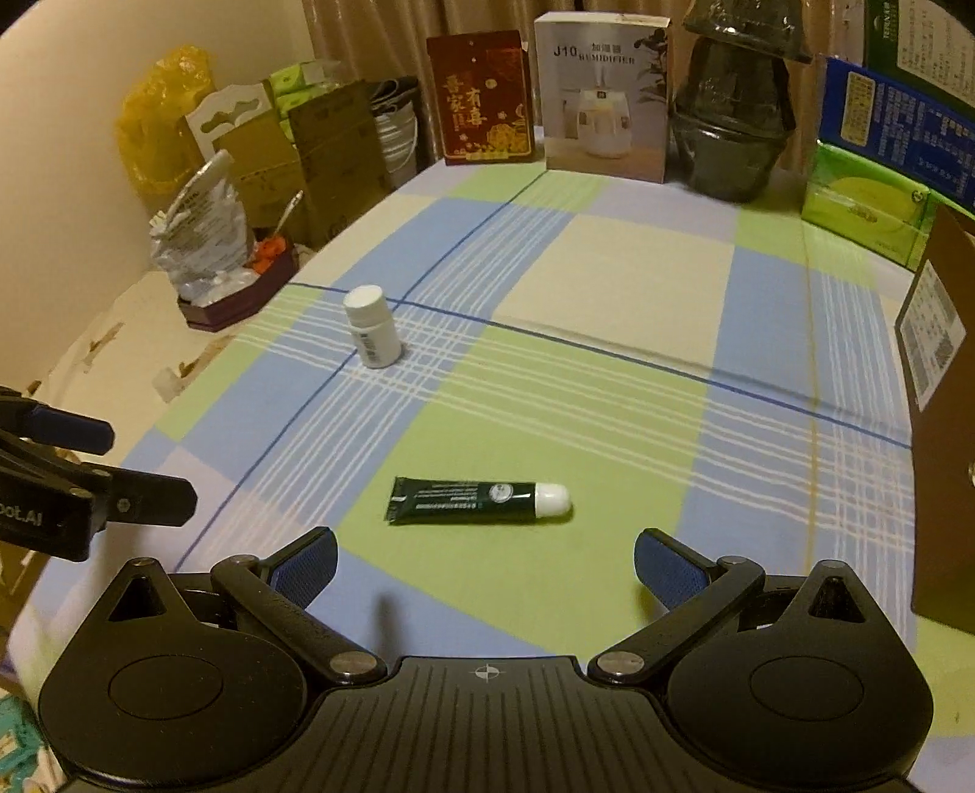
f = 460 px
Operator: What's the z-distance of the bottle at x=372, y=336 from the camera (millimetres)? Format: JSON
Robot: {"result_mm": 261}
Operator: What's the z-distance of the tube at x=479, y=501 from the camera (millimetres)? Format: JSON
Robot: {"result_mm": 195}
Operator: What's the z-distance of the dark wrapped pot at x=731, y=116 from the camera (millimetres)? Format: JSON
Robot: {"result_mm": 303}
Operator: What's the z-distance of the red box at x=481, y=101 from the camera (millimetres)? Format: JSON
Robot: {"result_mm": 408}
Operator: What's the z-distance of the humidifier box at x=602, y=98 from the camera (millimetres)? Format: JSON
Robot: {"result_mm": 361}
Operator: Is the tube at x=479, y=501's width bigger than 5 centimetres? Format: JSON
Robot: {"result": false}
